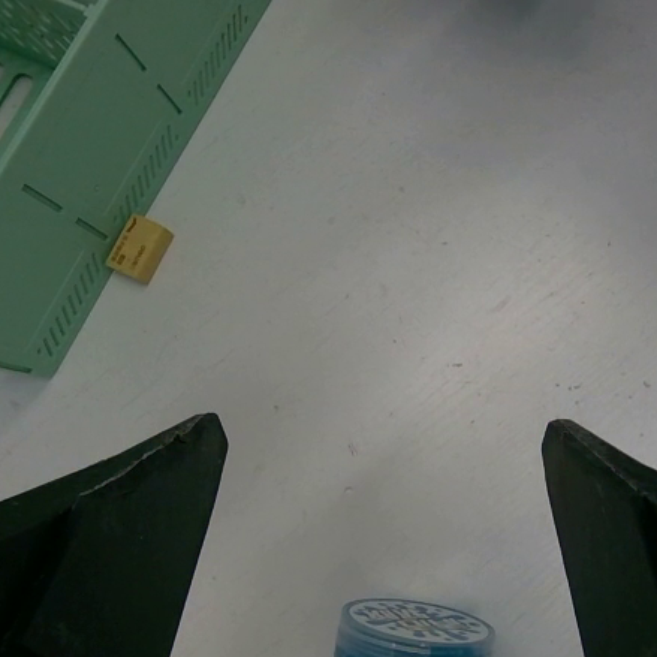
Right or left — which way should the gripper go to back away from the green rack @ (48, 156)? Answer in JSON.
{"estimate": "right"}
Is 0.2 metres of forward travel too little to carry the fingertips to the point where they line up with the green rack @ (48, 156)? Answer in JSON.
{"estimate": false}
